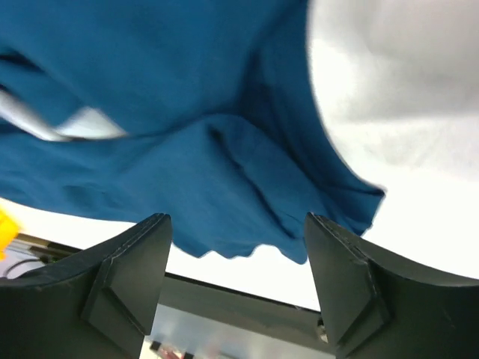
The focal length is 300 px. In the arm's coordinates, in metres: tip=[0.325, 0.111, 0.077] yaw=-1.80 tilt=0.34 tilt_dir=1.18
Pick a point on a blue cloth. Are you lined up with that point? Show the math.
Blue cloth: pixel (227, 152)
Going straight down, the gripper lands at: (261, 150)
Offset right in the picture ≈ -0.021 m
Offset up in the picture ≈ -0.004 m
Picture right, in the arm's axes = (cos(yaw), sin(yaw)) = (cos(-1.80), sin(-1.80)) = (-0.227, -0.974)
Picture up, in the arm's axes = (-sin(yaw), cos(yaw)) = (0.974, -0.227)
Move = offset right × picture right + offset up × picture up = -0.021 × (-0.227, -0.974) + (-0.004) × (0.974, -0.227) = (0.001, 0.021) m
Target = tip + move = (0.325, 0.111) + (0.001, 0.021) = (0.326, 0.132) m
Length of the move = √(0.001² + 0.021²) = 0.021 m
Lined up (within 0.02 m)? 0.021 ≥ 0.02, so no
